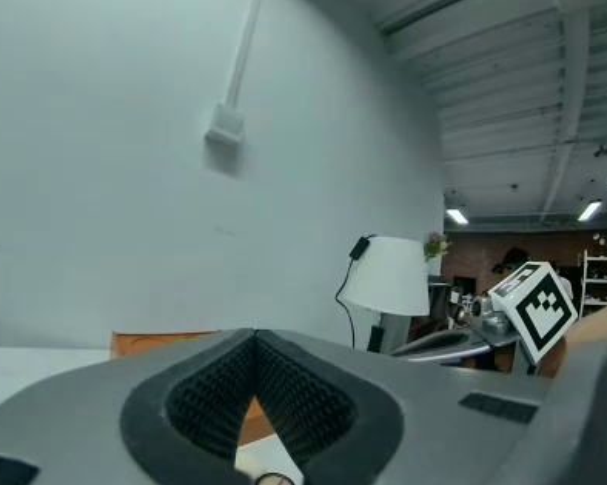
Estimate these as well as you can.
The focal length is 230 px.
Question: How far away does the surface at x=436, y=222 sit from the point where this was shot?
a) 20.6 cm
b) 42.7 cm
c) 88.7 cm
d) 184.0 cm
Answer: d)

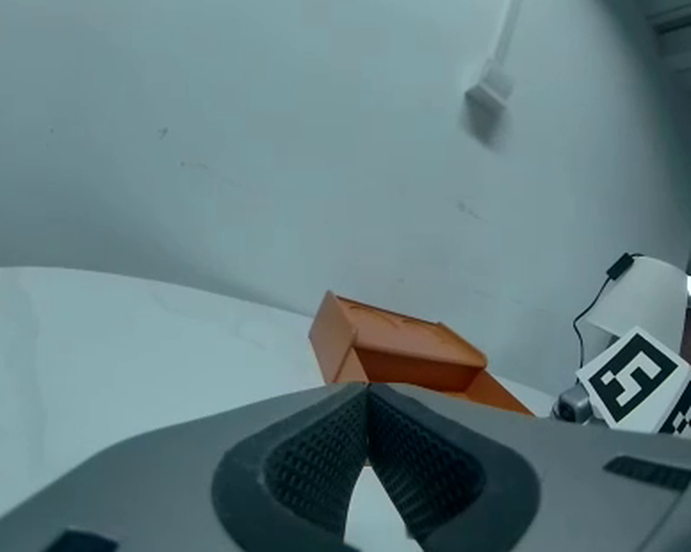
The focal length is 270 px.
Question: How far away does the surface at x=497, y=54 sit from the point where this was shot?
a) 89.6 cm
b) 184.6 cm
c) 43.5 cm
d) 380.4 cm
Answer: c)

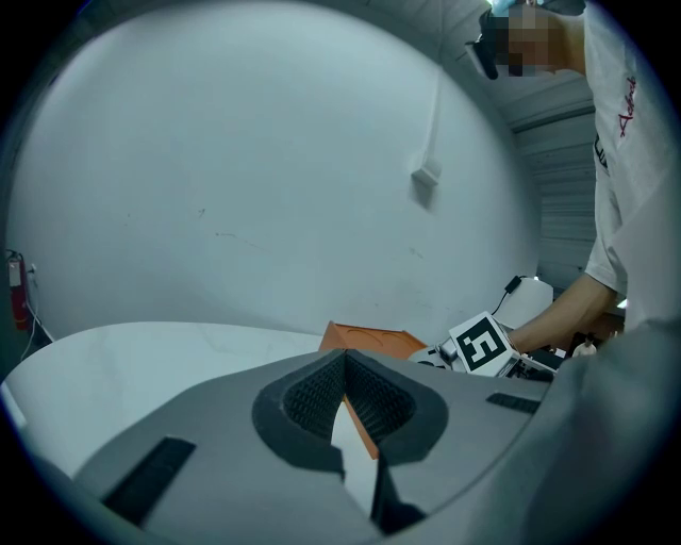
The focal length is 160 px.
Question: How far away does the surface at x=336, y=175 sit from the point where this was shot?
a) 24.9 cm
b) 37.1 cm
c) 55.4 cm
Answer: b)

